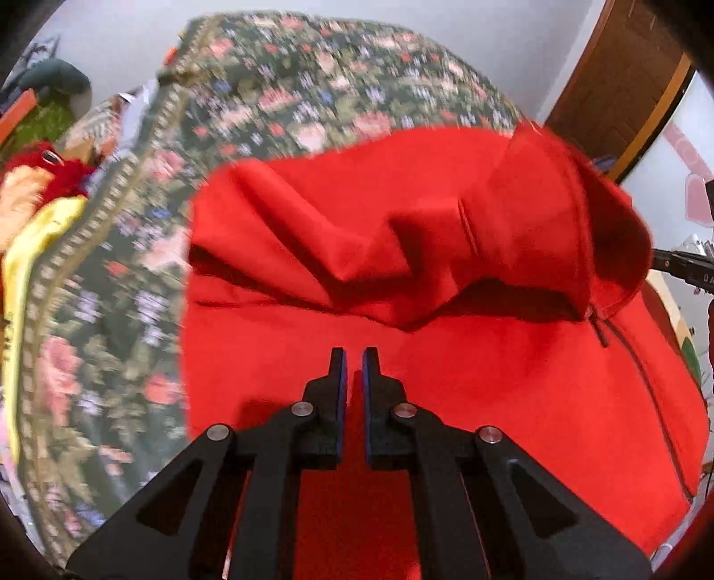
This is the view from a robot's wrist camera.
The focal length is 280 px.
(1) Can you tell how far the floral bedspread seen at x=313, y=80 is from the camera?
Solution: 0.37m
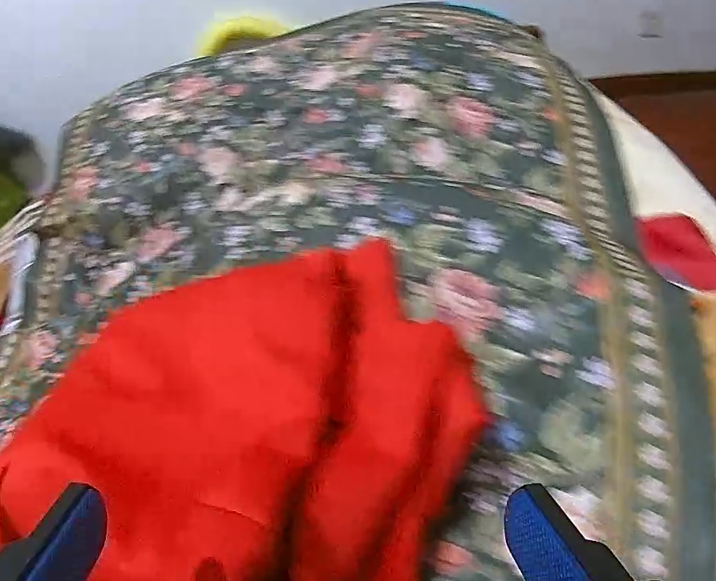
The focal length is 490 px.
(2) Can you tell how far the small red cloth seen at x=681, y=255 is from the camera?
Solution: 0.35m
